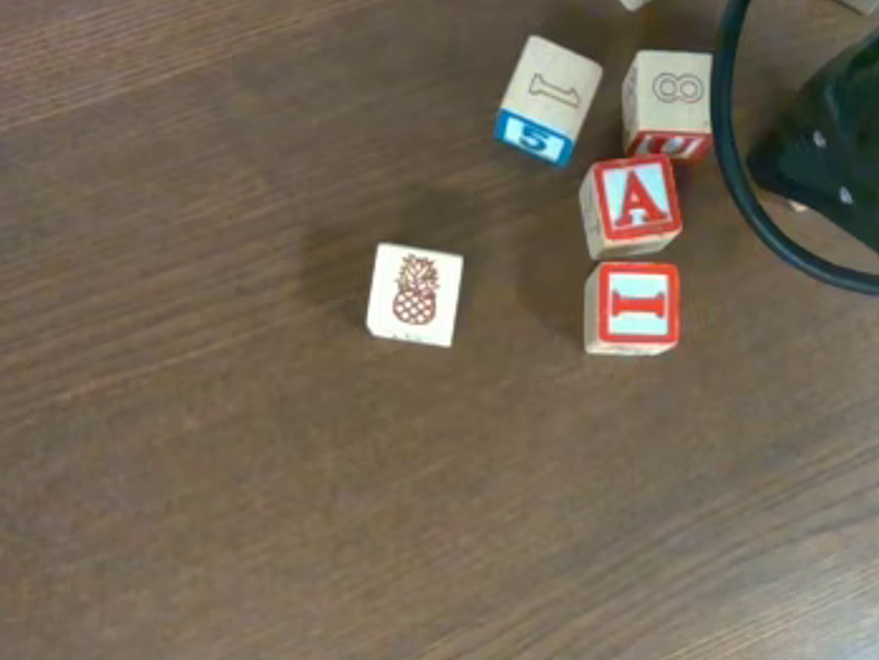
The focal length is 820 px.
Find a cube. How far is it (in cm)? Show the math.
Position in the image: (550, 91)
Endpoints: (527, 151), (567, 51)
Size in the image = √((567 - 527)² + (151 - 51)²) = 108 px
Real size ≈ 3.9 cm
Depth = focal length × real size / size in the image = 820 × 3.9 / 108 = 29.6 cm
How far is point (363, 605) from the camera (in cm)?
31.3
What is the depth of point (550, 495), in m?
0.324
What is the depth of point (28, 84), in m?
0.304
